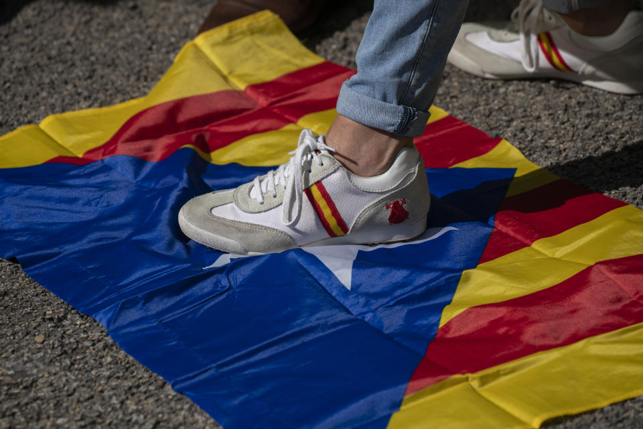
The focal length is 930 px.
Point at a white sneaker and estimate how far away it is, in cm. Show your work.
Pixel: (313, 206)
Edge pixels: (179, 222), (428, 190)
Size in the image = √((428 − 179)² + (222 − 190)²) = 251 px
True size ≈ 29.2 cm
Distance from the camera = focal length × true size ÷ size in the image = 930 × 29.2 ÷ 251 = 108.2 cm
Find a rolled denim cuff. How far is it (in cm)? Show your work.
Pixel: (381, 113)
Edge pixels: (337, 100), (424, 127)
Size in the image = √((424 − 337)² + (127 − 100)²) = 91 px
True size ≈ 9.9 cm
Distance from the camera = focal length × true size ÷ size in the image = 930 × 9.9 ÷ 91 = 101.2 cm
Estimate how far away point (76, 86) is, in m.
1.57
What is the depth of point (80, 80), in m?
1.59
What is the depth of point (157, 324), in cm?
101.3
